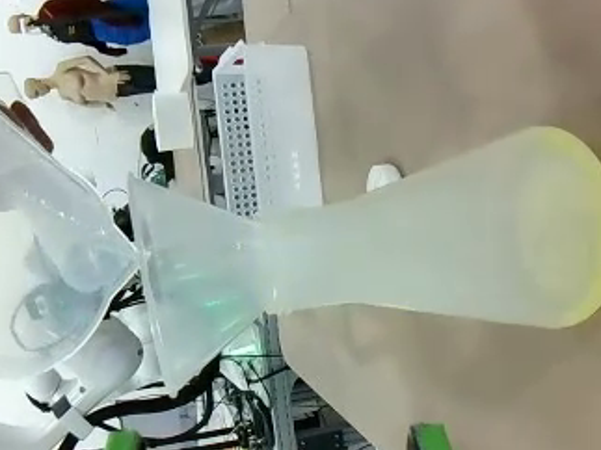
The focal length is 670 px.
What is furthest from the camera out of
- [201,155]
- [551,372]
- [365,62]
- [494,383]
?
[201,155]

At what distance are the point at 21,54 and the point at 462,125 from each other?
4029 mm

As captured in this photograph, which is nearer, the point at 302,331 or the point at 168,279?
the point at 168,279

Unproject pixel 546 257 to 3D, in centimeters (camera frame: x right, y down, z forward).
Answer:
(11.2, 1.3, 29.6)

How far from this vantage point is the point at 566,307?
0.310 m

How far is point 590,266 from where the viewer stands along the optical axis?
0.974 feet

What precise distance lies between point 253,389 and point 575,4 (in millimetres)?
1827

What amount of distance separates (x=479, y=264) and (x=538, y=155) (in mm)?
66

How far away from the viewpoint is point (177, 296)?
272mm

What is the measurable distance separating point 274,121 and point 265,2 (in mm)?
235

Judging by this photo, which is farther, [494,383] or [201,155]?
[201,155]

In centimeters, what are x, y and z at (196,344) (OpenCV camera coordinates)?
(-4.3, 4.9, 27.3)

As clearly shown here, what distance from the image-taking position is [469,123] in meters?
0.434

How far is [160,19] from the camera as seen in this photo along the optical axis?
216.7cm

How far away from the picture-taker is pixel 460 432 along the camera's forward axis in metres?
0.487

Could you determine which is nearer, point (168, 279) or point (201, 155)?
point (168, 279)

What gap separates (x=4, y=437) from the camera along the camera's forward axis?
78.4 cm

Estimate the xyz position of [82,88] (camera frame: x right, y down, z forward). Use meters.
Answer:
(-1.345, -0.874, 4.030)

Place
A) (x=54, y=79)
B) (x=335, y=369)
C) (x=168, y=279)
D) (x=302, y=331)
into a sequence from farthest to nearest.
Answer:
(x=54, y=79), (x=302, y=331), (x=335, y=369), (x=168, y=279)

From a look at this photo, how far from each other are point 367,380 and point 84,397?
37.8 cm

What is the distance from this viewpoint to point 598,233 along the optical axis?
0.966 feet

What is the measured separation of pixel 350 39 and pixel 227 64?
0.849 ft

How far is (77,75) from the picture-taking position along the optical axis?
13.095 ft
